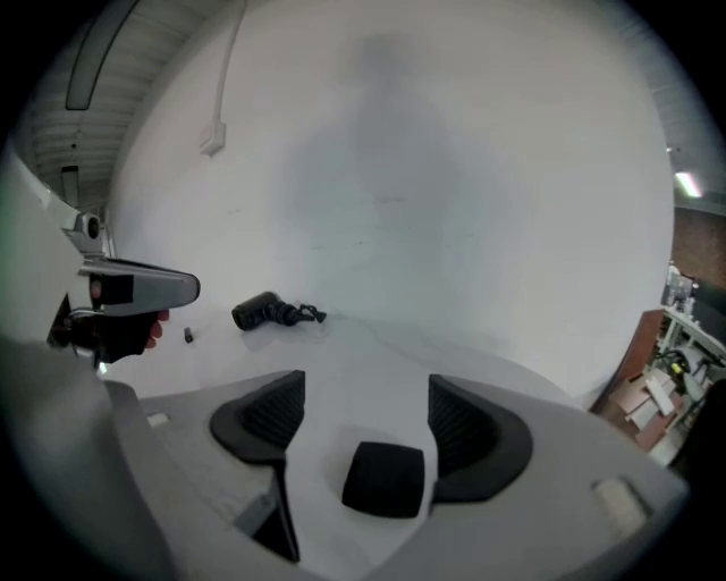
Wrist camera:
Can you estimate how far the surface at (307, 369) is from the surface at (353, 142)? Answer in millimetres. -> 456 mm or so.
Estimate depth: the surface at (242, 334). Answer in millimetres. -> 383 mm.
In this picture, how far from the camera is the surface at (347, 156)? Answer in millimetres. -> It's roughly 309 mm from the lens.
